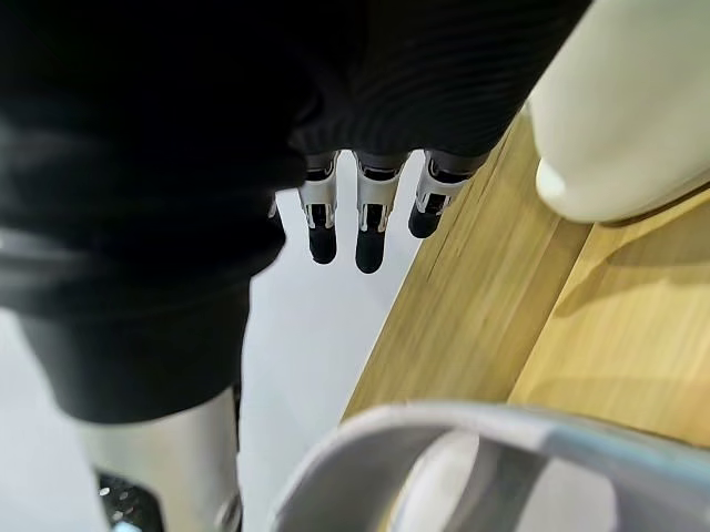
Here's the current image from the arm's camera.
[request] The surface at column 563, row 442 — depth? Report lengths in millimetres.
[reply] Around 63 mm.
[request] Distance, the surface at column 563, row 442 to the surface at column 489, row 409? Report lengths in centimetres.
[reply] 2.4 cm or so.
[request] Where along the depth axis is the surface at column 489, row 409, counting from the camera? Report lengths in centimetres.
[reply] It's about 8.6 cm away.
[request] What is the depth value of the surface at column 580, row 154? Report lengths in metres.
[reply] Estimated at 0.150 m.
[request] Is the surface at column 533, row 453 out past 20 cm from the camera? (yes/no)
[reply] no
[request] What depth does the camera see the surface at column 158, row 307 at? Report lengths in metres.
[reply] I'd say 0.050 m.
